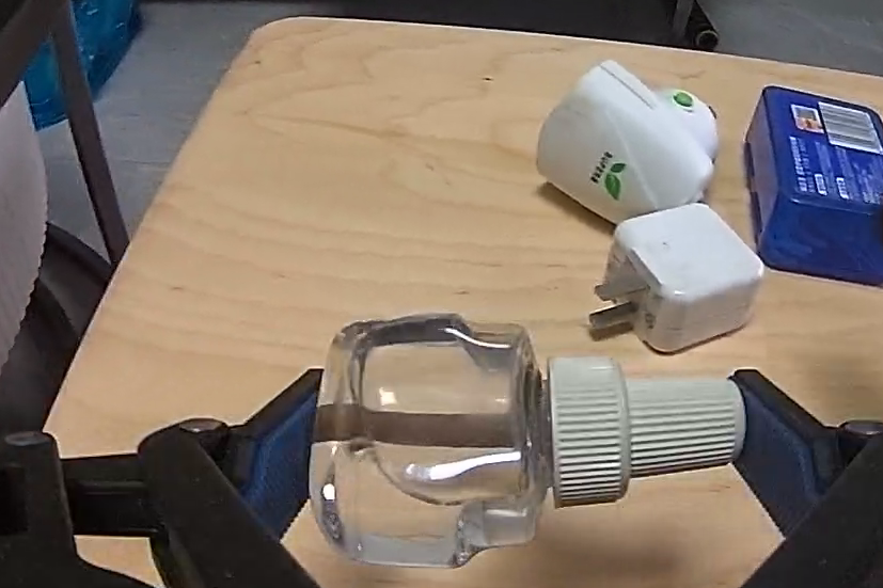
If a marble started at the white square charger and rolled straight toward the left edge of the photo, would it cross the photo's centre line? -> Yes
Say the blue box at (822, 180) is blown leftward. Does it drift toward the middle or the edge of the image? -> The middle
